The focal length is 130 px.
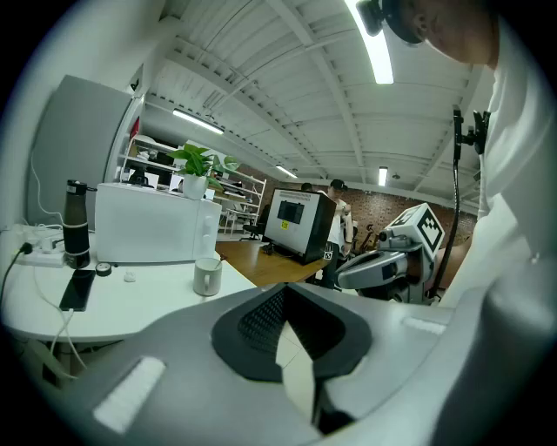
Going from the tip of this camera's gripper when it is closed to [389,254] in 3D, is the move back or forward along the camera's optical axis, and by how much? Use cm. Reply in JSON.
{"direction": "forward", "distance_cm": 5.5}

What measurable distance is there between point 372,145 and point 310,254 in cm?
306.1

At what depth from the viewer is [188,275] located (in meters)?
0.387

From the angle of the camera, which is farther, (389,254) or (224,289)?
(224,289)

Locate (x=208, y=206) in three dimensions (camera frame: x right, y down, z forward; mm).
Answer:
(-285, -62, 477)

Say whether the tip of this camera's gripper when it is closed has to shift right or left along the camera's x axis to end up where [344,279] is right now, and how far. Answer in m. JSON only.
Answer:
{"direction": "right", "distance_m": 0.080}

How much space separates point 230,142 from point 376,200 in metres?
5.077

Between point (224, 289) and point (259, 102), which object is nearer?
point (224, 289)

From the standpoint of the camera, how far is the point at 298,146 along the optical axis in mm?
3285

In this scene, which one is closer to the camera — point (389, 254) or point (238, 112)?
point (389, 254)

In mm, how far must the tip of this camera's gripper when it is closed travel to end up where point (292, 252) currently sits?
812

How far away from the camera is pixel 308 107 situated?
1899 mm

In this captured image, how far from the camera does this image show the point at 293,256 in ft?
3.041

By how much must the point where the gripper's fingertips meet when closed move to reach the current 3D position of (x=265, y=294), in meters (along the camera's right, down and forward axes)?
(-0.019, 0.000, -0.021)

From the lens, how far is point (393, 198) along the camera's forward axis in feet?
11.500

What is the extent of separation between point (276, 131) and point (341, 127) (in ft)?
4.640

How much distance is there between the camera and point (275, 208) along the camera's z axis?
102.8 cm

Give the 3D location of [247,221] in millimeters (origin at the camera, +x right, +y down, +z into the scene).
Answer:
(-1012, -1, 3897)

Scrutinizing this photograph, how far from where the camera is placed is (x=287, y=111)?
2.118 metres

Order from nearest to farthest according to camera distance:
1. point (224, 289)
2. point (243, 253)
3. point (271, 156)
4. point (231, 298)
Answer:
1. point (231, 298)
2. point (224, 289)
3. point (243, 253)
4. point (271, 156)

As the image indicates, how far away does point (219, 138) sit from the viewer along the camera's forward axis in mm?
3394

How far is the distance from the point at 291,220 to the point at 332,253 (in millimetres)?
504

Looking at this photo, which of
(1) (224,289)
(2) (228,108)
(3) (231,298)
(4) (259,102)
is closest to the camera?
(3) (231,298)

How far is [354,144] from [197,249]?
3137 millimetres

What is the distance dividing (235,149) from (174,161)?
2210 millimetres

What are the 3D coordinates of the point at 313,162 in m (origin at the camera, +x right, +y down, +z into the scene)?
(1.057, -1.923, 3.981)

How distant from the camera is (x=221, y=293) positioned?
1.212 ft
